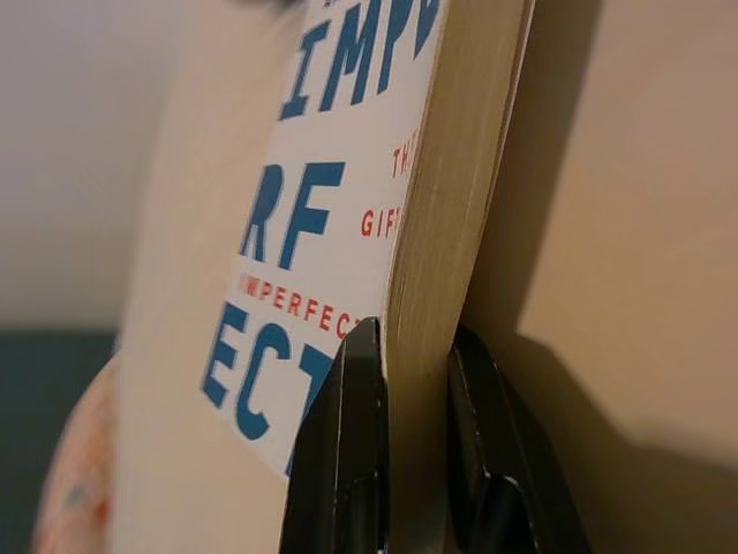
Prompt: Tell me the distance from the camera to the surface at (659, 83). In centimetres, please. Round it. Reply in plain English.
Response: It's roughly 9 cm from the lens.

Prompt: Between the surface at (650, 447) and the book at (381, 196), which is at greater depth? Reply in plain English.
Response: That's the book at (381, 196).

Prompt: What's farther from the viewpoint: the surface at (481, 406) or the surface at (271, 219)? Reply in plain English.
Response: It would be the surface at (271, 219).

